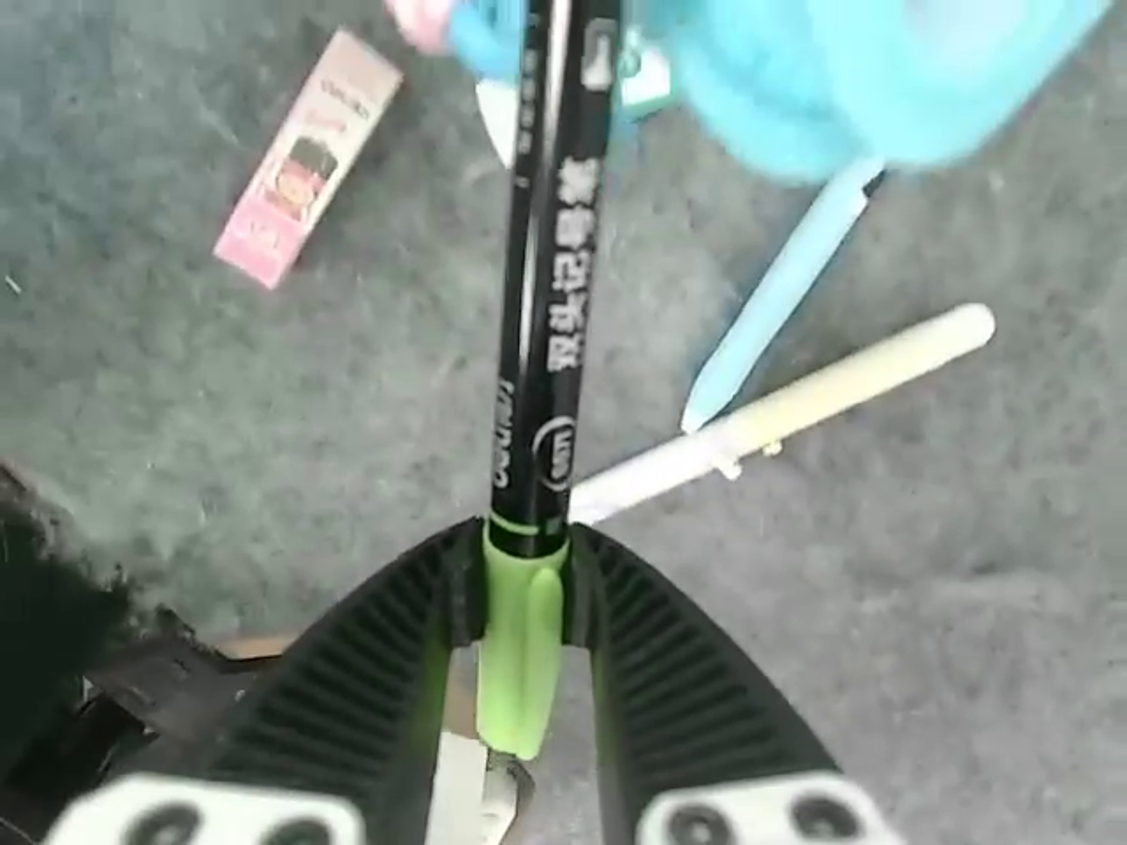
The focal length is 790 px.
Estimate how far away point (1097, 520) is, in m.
0.24
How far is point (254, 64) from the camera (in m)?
0.19
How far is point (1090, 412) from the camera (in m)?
0.22
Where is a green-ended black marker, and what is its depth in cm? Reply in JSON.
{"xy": [539, 317], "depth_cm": 10.5}
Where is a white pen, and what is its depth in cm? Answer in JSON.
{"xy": [828, 388], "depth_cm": 21.5}
